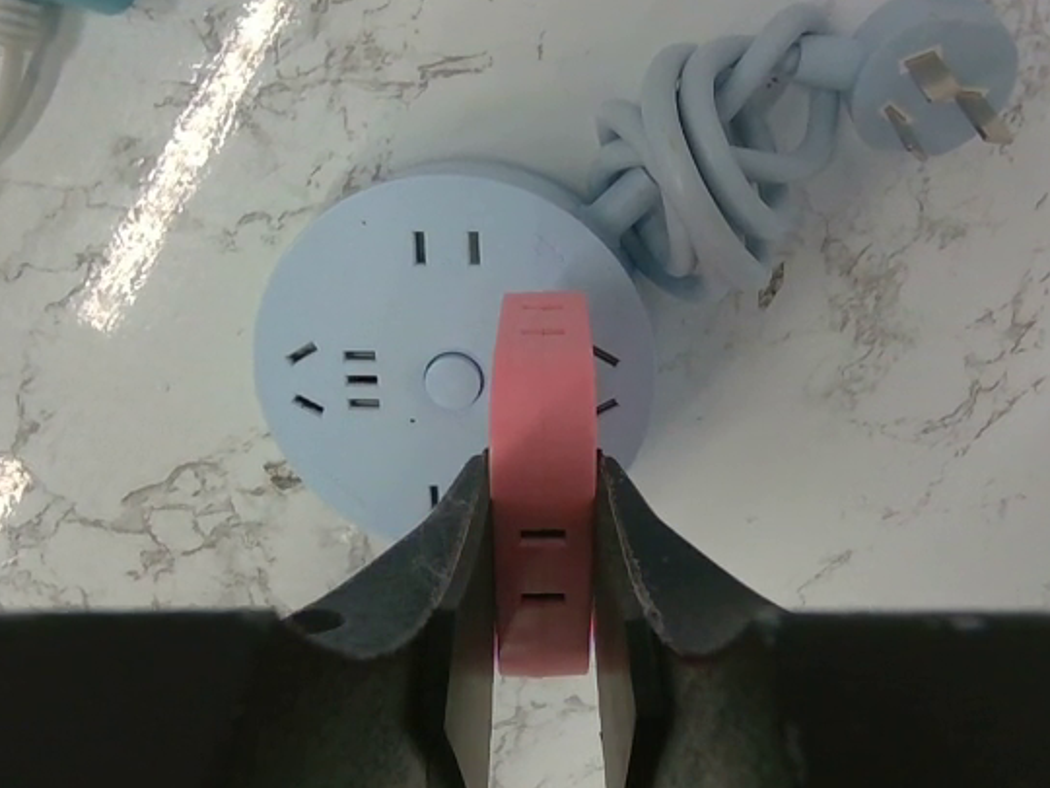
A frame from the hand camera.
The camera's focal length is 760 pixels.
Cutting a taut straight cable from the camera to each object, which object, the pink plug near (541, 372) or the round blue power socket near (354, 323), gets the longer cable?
the round blue power socket
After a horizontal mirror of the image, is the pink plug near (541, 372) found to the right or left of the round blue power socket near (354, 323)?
left
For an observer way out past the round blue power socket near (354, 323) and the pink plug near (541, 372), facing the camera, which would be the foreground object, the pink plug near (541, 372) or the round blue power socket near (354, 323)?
the round blue power socket
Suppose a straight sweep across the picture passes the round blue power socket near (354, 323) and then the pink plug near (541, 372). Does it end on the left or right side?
right
